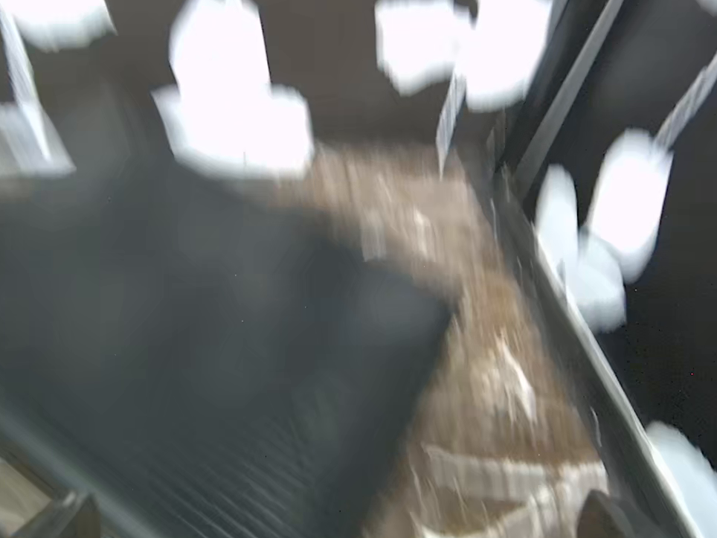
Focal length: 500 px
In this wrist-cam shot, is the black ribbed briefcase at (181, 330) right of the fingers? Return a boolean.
False

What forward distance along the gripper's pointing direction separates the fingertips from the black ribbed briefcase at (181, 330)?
About 0.133 m.

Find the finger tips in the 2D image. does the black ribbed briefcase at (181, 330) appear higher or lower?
Higher.

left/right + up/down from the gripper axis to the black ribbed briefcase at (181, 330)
0.074 m left, then 0.062 m down.

